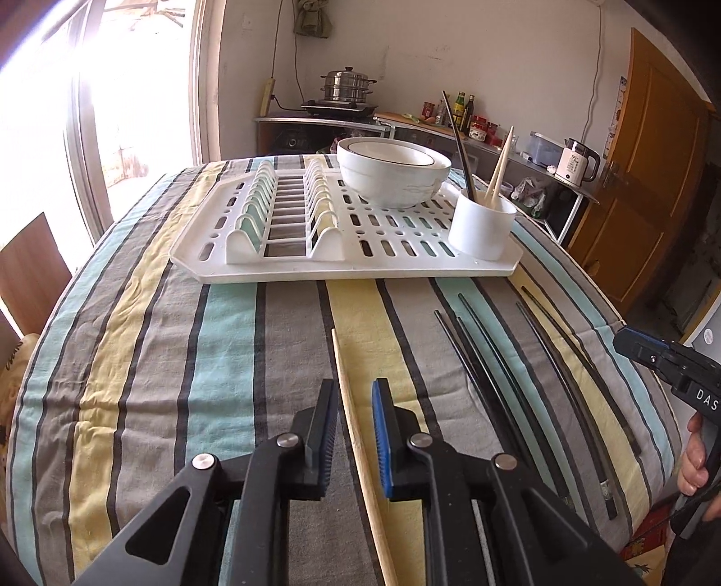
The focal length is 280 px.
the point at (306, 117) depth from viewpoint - 1.128 meters
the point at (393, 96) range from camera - 1.282 meters
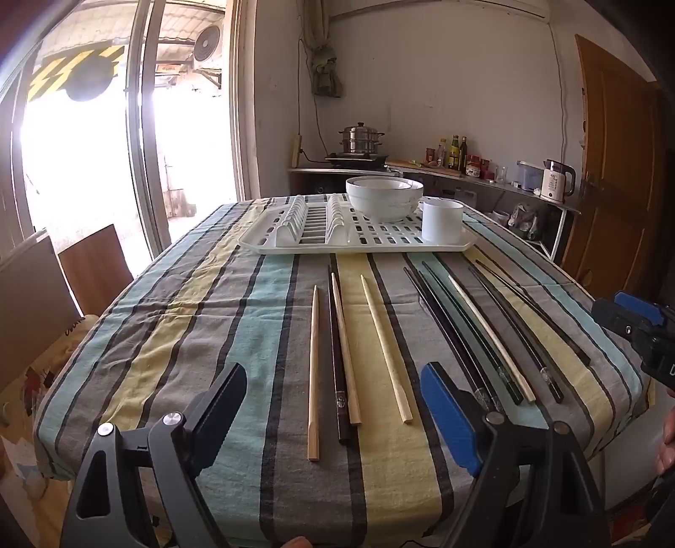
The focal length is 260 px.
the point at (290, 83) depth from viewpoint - 1.259 meters
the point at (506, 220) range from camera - 1.404 meters
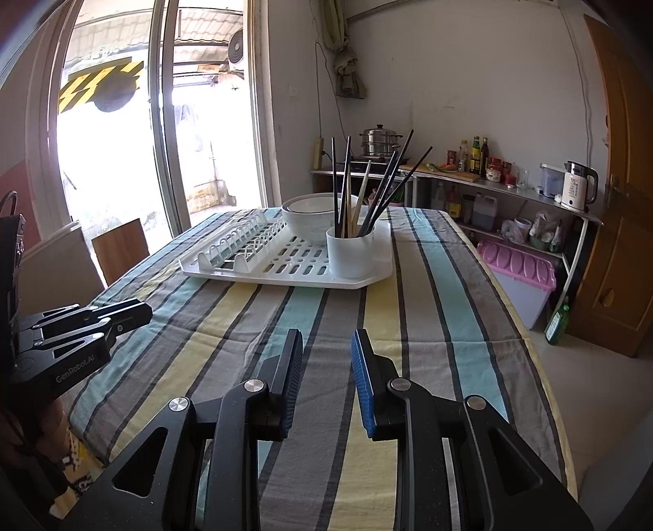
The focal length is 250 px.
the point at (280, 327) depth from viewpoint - 0.294 meters
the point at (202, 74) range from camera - 2.175 meters
